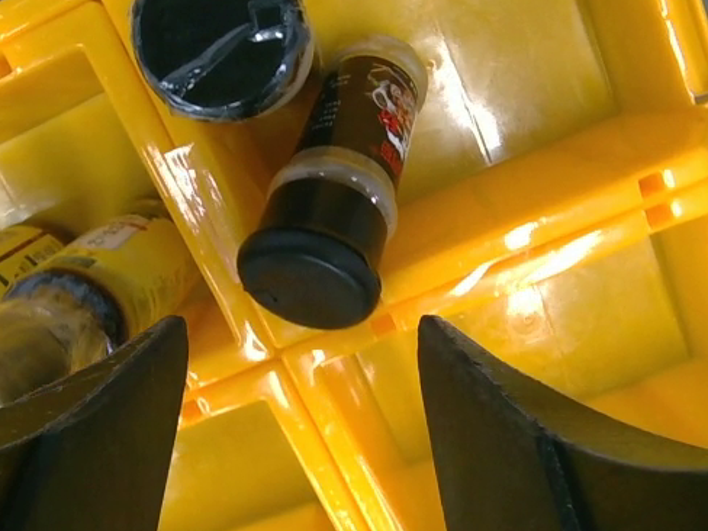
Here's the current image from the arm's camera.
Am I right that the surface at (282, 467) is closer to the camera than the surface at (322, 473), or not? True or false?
False
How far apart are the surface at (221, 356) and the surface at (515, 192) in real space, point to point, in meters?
0.113 metres
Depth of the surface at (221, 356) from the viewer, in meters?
0.183 metres
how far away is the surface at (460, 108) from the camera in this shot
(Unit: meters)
0.235 metres
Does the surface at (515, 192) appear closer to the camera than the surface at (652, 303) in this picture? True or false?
True
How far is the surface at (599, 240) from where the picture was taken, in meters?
0.174 metres
